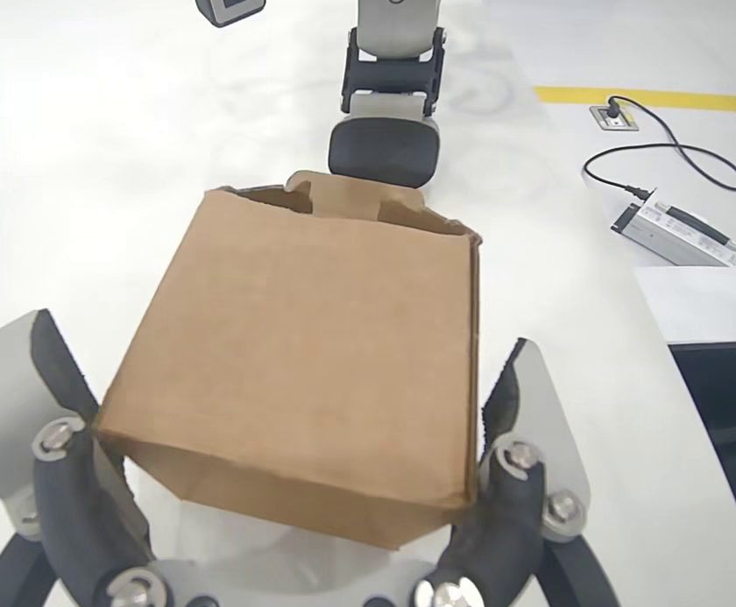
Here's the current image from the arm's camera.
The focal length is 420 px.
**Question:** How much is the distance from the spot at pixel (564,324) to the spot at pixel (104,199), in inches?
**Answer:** 10.3 in.

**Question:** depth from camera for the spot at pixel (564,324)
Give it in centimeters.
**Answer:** 22.0 cm.

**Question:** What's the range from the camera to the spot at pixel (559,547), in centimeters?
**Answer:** 8.0 cm.

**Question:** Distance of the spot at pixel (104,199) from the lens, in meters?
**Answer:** 0.229 m.

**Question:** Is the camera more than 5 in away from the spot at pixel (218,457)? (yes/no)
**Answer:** No.

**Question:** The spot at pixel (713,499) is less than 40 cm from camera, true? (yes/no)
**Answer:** Yes.

